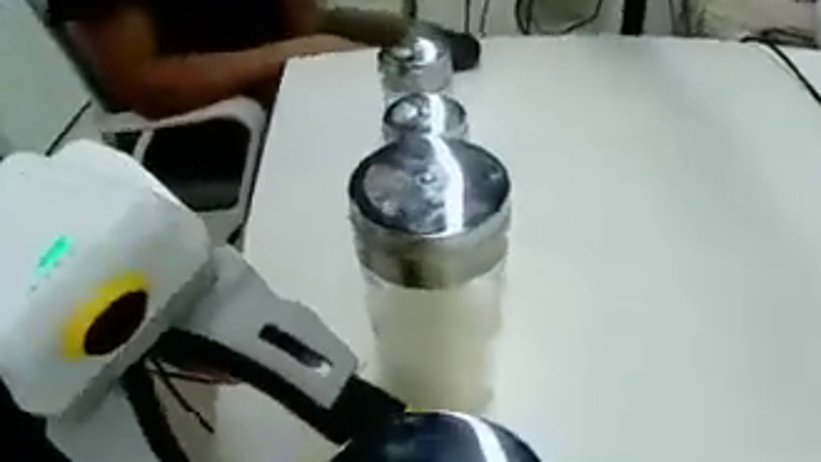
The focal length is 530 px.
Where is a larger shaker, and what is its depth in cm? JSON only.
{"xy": [430, 201], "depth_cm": 16.5}
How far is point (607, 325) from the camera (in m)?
0.273
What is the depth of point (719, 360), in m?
0.251
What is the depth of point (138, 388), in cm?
15.0
